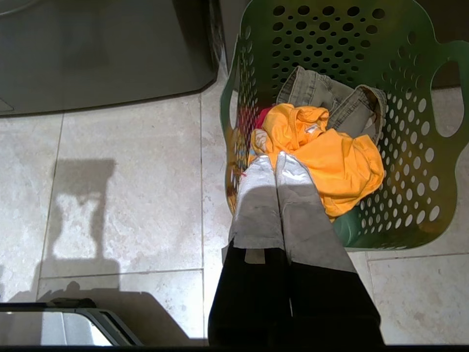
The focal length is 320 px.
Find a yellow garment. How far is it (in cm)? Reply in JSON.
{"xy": [341, 159], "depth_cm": 50.4}
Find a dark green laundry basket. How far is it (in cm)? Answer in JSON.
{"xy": [362, 40], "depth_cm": 54.1}
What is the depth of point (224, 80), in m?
0.775
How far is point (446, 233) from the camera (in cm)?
64.2
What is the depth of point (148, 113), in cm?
75.0
